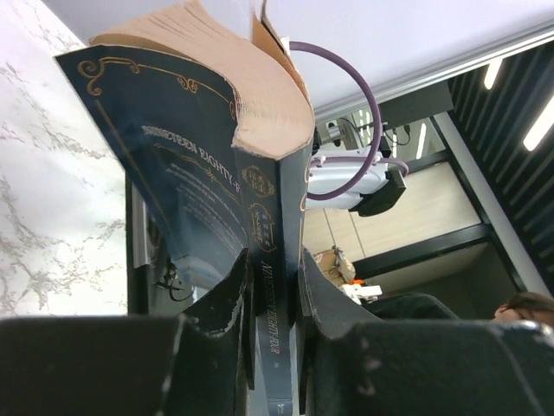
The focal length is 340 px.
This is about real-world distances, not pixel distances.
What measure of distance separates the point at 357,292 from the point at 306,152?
1.128m

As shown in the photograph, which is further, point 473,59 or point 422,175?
point 422,175

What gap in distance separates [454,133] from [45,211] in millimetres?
4585

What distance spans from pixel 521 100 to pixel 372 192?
3280 millimetres

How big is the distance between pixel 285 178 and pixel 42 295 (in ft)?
1.023

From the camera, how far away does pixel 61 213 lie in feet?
1.145

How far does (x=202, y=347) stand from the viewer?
0.044 m

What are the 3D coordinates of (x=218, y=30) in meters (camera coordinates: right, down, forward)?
(-0.023, -0.065, 0.123)

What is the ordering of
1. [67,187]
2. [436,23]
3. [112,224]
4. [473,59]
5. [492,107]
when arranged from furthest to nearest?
1. [492,107]
2. [473,59]
3. [436,23]
4. [112,224]
5. [67,187]

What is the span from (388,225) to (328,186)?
12.516ft

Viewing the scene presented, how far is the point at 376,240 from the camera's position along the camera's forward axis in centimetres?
406.0

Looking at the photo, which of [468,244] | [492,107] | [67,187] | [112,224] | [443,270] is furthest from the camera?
[443,270]

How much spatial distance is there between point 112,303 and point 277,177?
0.367 meters

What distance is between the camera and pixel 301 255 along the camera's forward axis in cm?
12.2

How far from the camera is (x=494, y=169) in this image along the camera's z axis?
3.678 meters

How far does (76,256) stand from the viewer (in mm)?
349

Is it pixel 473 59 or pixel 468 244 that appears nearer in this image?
pixel 473 59

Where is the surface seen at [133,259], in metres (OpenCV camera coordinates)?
(-0.195, 0.066, 0.445)

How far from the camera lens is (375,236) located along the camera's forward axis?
13.392 ft

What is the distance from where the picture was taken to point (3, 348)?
0.104ft

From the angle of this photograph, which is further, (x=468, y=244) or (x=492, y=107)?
(x=468, y=244)

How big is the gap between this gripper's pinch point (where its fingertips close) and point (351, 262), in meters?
4.006

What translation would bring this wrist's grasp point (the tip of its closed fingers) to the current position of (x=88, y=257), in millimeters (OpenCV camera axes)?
(-208, 34, 216)

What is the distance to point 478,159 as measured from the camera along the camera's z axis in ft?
12.897

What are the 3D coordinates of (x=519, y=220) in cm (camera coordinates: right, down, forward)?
(249.3, 11.8, 352.1)

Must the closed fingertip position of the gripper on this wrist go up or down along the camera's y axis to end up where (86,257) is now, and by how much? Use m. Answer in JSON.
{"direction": "down", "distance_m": 0.034}

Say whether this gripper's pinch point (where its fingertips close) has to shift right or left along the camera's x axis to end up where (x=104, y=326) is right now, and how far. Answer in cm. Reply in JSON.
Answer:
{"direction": "left", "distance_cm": 1.6}
